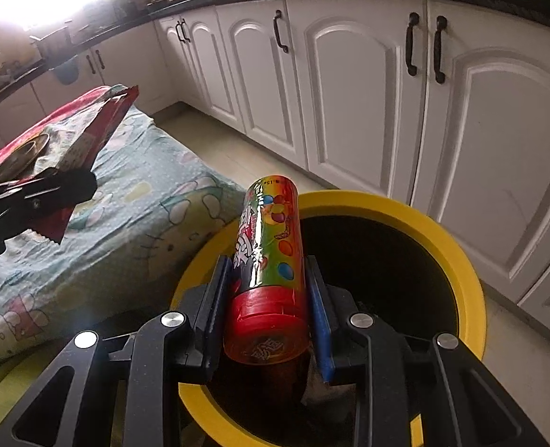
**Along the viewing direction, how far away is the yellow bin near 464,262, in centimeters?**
The camera is 22.0 centimeters from the yellow bin near 464,262.

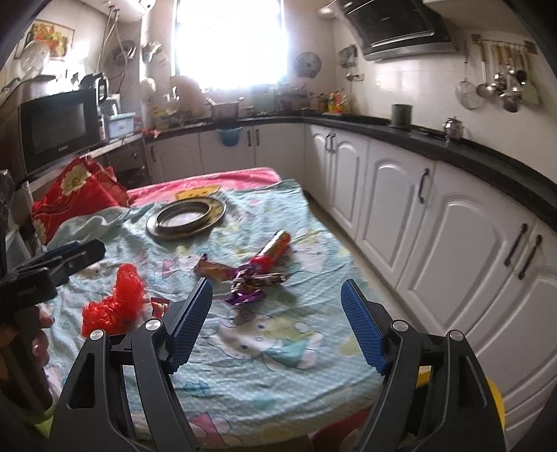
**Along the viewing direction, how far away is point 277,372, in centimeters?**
The camera is 19.3 centimeters from point 277,372.

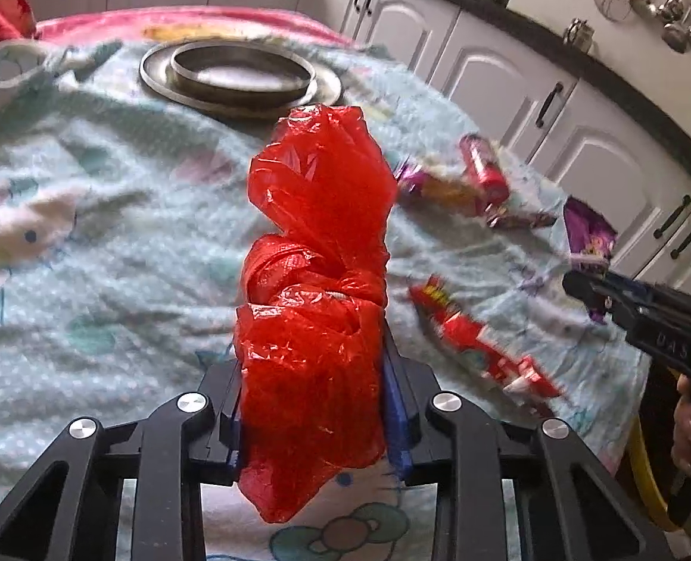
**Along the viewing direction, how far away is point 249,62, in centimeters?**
The camera is 33.0 centimeters from point 249,62.

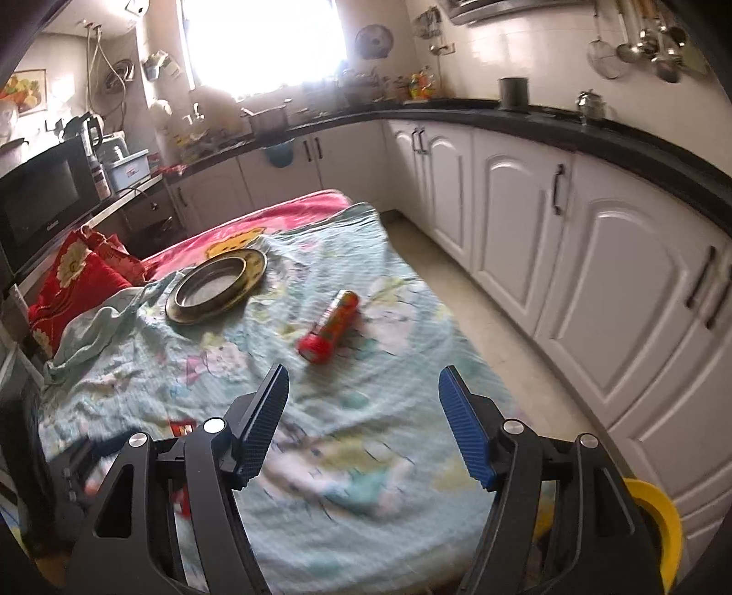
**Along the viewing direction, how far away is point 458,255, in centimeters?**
The camera is 114.8 centimeters from point 458,255.

